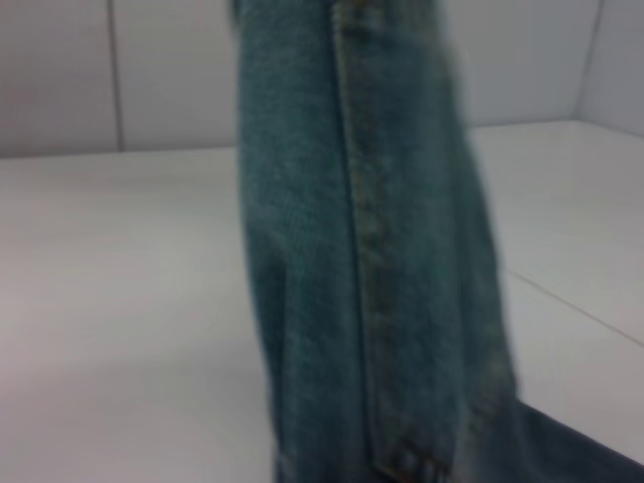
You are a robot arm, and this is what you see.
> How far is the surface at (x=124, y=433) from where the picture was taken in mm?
306 millimetres
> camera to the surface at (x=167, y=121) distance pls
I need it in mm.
700 millimetres
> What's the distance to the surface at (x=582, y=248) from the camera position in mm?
526 millimetres
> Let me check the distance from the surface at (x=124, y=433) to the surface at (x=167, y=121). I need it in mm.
465 millimetres
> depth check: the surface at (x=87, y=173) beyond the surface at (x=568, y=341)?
yes
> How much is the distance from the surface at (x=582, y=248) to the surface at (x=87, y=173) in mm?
486 millimetres
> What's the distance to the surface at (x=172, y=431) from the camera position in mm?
310 millimetres
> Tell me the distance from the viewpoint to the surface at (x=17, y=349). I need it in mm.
358 millimetres
